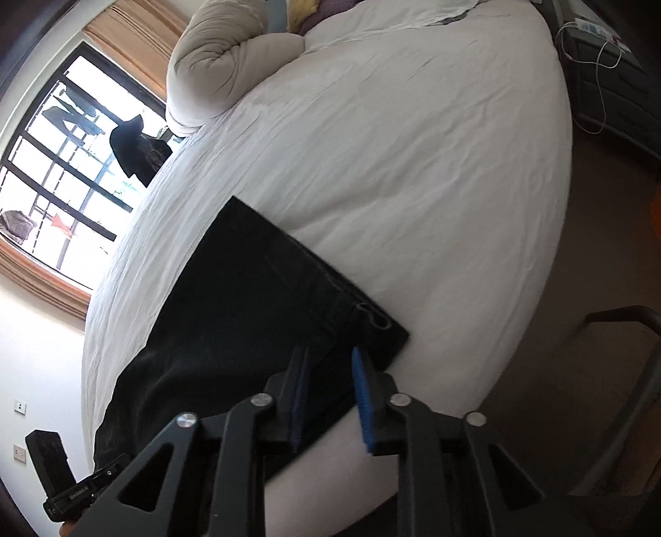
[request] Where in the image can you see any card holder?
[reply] Can't see any card holder.
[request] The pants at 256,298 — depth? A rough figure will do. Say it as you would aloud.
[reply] Six inches.
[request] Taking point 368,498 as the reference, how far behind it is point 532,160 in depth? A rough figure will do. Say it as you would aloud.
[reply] One inch.
